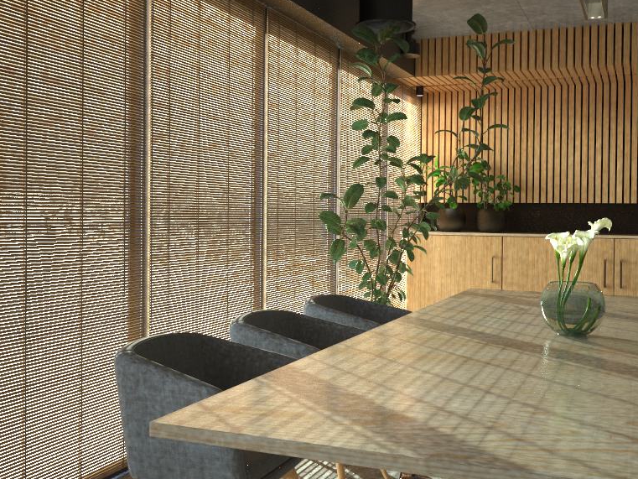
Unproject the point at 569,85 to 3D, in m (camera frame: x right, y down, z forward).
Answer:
(3.04, -1.86, 8.87)

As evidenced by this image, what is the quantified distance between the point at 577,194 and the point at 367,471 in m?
5.69

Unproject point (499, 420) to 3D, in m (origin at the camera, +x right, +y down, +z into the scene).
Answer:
(0.48, 0.49, 1.99)

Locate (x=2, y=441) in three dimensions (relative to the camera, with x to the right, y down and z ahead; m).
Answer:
(-1.44, 0.92, 3.47)

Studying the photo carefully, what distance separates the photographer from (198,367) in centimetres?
343

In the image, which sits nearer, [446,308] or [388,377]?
[388,377]

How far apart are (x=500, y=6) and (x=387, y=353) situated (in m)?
5.13

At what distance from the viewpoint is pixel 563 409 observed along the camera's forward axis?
82.9 inches

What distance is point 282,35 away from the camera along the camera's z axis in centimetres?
593

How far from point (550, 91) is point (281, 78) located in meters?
4.38

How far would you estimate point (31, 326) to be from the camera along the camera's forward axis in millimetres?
3602

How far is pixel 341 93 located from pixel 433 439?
5.61 metres

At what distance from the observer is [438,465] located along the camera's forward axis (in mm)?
1671

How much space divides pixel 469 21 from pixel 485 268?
322 centimetres

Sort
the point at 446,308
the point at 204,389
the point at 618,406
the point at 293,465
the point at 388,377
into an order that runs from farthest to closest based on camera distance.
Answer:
the point at 446,308
the point at 293,465
the point at 204,389
the point at 388,377
the point at 618,406

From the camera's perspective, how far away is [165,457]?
2.89 m

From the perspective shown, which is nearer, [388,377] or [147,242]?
[388,377]

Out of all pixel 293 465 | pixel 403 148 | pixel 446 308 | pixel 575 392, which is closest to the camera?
pixel 575 392

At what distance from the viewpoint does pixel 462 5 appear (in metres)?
7.05

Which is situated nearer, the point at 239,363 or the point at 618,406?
the point at 618,406

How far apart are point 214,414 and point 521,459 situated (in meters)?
0.83

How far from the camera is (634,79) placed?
8394mm

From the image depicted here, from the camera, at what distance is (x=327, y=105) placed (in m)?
6.80
